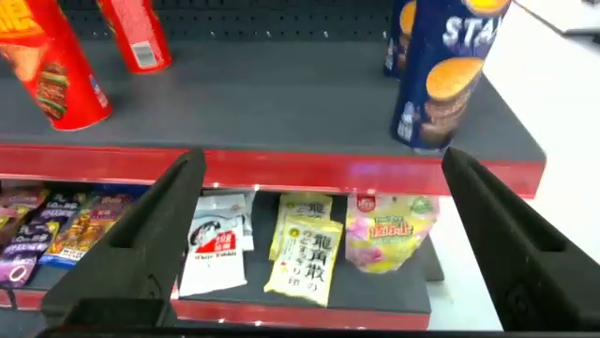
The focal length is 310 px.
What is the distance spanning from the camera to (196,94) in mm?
403

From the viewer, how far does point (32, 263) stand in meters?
0.692

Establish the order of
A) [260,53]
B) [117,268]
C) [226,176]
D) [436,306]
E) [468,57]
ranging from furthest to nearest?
[436,306] > [260,53] > [226,176] > [468,57] > [117,268]

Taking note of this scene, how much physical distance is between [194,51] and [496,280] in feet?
1.748

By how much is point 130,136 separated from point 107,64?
0.227 m

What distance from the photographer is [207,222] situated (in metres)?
0.702

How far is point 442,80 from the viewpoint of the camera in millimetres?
255

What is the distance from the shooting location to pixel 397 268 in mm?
687

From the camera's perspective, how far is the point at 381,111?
0.365 metres

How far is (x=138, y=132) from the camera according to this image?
1.114ft

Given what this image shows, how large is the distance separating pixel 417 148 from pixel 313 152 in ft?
0.340

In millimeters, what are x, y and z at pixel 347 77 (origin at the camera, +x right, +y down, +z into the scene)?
(67, -129, 433)

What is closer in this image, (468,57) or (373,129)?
(468,57)

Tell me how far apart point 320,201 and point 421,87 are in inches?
21.22

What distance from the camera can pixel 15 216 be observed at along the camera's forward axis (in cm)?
75.9

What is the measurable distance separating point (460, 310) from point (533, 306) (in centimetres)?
129.2

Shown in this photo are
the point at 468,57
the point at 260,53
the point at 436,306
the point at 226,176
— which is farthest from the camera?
the point at 436,306

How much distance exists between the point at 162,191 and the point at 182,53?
47.1 centimetres

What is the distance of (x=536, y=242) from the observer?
8.2cm

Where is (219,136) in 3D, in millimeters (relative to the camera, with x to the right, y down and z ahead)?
(-86, -35, 330)

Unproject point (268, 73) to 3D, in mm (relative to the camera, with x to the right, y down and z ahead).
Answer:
(-45, -138, 445)

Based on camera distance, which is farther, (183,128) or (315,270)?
(315,270)

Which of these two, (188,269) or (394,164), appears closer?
(394,164)
